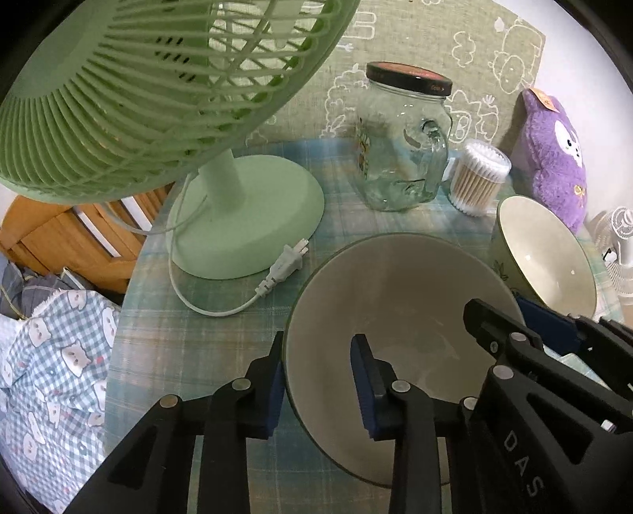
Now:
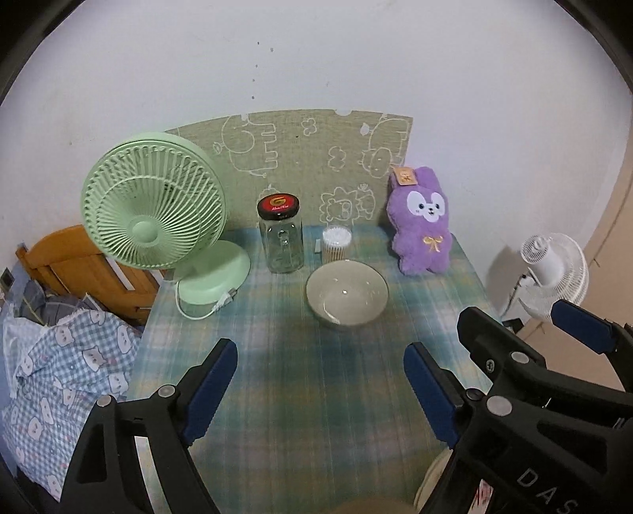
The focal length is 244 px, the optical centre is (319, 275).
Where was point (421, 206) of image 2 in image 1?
[569, 143]
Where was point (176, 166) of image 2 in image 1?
out of view
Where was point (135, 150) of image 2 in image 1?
out of view
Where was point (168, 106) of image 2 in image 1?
out of view
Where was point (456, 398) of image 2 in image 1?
on the gripper
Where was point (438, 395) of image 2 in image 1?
on the gripper
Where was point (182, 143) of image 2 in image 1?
out of view
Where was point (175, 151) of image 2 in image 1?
out of view
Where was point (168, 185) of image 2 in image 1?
out of view
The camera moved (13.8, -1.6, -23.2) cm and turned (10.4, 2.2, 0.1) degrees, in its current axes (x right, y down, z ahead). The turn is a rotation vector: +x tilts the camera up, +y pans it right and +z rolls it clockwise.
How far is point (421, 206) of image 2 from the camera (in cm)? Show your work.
In image 1: (569, 143)
Lens distortion: too large to triangulate
Depth by eye ≈ 42.7 cm
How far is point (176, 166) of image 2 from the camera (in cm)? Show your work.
In image 1: out of view, so can't triangulate
Depth by eye ≈ 21.6 cm
